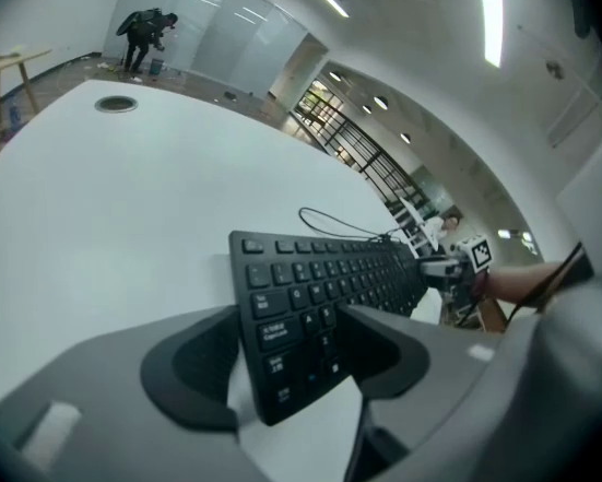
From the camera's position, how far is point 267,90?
354.4cm

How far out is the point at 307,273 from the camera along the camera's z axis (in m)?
0.146

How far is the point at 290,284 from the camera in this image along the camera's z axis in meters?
0.132

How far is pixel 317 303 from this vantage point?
138 mm

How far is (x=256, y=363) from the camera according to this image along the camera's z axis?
0.301ft

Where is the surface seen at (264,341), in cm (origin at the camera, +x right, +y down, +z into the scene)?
(-2.3, 6.8, 10.1)

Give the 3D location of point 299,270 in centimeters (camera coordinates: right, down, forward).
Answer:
(-0.1, 2.6, 14.2)

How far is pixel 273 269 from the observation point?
12.8 cm

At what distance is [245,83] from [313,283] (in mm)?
5325

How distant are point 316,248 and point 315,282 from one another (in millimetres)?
35

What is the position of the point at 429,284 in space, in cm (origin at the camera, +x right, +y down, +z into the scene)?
(30.5, 10.6, 33.8)

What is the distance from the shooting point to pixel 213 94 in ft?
6.915

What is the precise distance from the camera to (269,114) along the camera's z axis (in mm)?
3133

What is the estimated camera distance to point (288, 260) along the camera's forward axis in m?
0.142

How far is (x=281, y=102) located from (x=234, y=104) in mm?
2952
